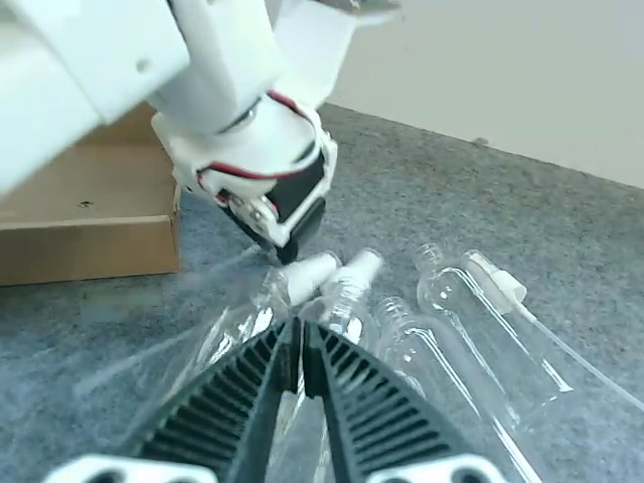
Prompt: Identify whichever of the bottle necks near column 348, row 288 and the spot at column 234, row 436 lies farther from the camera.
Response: The bottle necks near column 348, row 288.

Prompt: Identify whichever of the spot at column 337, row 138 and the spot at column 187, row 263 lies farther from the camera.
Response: The spot at column 337, row 138.

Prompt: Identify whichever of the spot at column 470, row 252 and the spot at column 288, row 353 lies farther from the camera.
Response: The spot at column 470, row 252.

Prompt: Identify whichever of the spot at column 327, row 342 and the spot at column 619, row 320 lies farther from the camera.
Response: The spot at column 619, row 320.

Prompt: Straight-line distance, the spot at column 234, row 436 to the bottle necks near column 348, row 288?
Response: 0.175 m.

